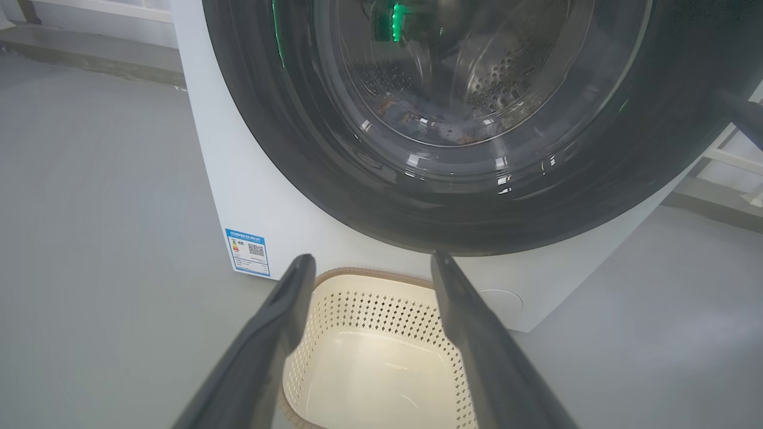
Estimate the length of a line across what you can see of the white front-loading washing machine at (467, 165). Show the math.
Actual span: about 51.4 cm
Edges: (205, 165), (689, 165)
Span in pixels = 689 - 205 = 484 px
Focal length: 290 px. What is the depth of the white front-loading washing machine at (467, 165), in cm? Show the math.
Depth = focal length * actual span / span in pixels = 290 * 51.4 / 484 = 30.8 cm
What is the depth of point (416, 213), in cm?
35.3
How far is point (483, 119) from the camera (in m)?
0.319
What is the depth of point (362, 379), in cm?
42.6
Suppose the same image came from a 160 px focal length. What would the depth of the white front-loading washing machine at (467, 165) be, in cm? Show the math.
Depth = focal length * actual span / span in pixels = 160 * 51.4 / 484 = 17.0 cm
